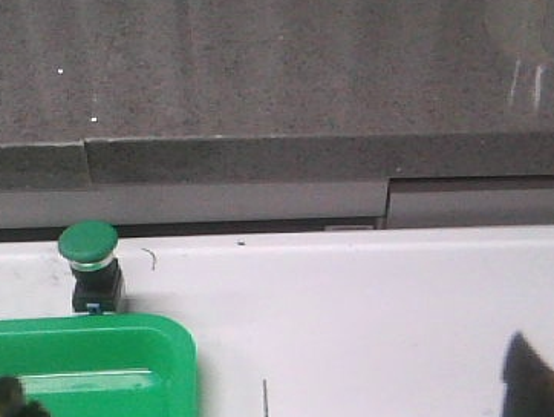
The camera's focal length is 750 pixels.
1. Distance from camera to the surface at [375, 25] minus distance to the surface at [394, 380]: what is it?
21.4 cm more distance.
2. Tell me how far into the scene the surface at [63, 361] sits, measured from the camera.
Estimated at 48.2 cm.
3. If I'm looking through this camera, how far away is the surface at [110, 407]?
46.5 cm, roughly.
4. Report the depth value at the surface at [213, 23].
Maybe 70.1 cm.
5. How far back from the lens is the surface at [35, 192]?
It's roughly 57.0 cm from the lens.
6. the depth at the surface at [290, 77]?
About 61.6 cm.
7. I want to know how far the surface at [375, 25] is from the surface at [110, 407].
42.1 cm or so.
